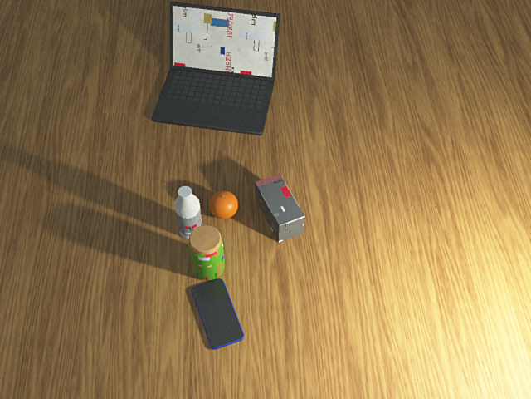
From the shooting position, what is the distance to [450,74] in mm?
1838

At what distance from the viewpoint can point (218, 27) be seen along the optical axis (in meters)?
1.750

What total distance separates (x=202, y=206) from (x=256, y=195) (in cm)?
13.7

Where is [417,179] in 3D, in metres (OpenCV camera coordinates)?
(0.382, -0.049, 1.615)

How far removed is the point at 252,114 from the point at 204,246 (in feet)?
1.661

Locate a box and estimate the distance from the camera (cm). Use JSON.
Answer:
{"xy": [279, 208], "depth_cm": 147.5}

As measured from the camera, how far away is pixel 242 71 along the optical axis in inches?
70.99

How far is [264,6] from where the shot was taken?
2.013 m

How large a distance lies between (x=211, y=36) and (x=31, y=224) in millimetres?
691

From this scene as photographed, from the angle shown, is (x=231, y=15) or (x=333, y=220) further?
(x=231, y=15)

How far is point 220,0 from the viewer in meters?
2.029

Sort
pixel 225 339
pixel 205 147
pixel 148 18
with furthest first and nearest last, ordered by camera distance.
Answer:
pixel 148 18
pixel 205 147
pixel 225 339

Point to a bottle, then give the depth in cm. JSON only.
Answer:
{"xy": [187, 211], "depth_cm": 142.2}

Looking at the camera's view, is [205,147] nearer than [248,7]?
Yes

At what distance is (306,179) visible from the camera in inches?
63.53

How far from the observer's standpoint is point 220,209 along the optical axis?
4.916 ft

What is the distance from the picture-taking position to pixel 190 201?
4.640 feet

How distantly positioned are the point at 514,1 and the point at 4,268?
5.532 ft

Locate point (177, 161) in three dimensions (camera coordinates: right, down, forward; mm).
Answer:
(-224, -97, 1646)
